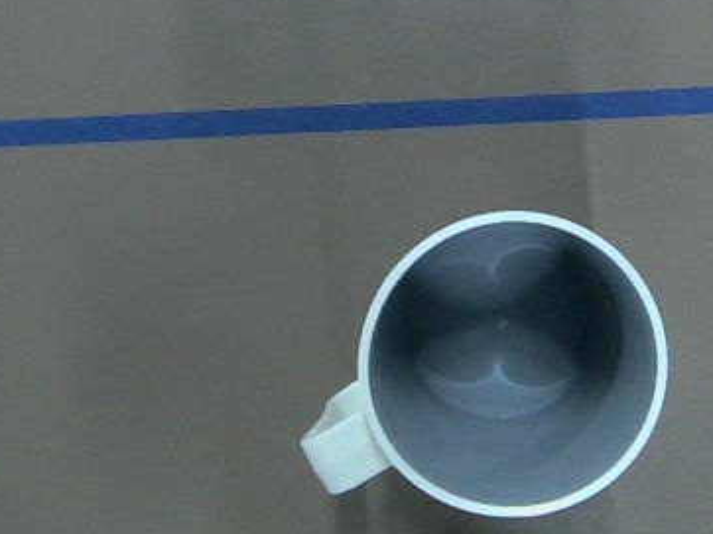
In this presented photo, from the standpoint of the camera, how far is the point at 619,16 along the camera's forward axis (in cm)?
32.9

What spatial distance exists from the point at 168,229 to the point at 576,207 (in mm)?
156

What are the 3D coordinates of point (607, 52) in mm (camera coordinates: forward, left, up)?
(331, -94, 81)

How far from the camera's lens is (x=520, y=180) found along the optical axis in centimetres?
33.9

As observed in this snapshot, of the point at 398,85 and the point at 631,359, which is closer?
the point at 631,359

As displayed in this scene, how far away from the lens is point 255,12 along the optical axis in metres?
0.345

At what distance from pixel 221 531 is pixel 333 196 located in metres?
0.135

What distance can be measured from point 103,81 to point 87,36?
0.72 inches

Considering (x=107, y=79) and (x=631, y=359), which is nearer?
(x=631, y=359)

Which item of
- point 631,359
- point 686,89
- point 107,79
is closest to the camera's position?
point 631,359

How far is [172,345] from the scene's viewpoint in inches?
14.21

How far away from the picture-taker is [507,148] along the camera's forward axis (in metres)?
0.339

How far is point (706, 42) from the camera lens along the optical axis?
326mm

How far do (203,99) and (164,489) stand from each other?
0.492 ft

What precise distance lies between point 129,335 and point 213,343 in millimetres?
33

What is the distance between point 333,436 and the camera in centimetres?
26.7

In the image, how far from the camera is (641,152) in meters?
0.333

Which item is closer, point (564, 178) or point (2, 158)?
point (564, 178)

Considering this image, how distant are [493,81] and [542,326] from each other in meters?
0.094

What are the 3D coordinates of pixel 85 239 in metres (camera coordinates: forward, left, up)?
(0.361, 0.103, 0.011)

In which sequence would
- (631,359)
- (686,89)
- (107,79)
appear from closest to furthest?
(631,359), (686,89), (107,79)

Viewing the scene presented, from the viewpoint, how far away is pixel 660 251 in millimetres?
336

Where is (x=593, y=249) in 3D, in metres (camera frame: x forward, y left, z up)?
(0.249, -0.066, 0.005)
